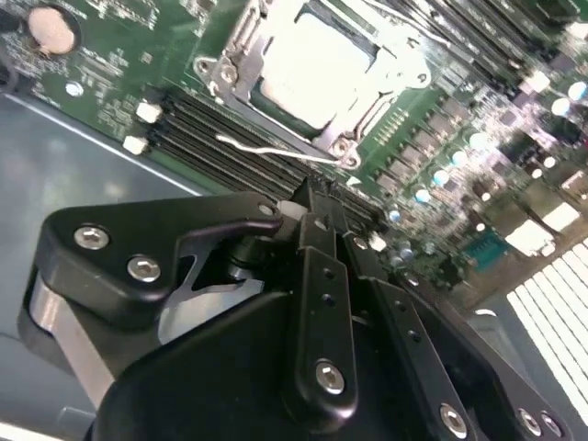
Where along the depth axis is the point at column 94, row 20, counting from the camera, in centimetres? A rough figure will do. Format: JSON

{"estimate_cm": 17}

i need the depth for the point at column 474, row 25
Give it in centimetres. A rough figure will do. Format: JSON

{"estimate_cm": 17}

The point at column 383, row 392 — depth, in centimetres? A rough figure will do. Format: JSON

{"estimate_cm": 7}

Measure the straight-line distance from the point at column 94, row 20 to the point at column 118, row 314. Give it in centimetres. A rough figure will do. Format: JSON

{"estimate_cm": 16}

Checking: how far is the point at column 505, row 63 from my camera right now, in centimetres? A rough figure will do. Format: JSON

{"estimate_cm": 17}

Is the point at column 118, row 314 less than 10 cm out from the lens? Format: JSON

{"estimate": true}

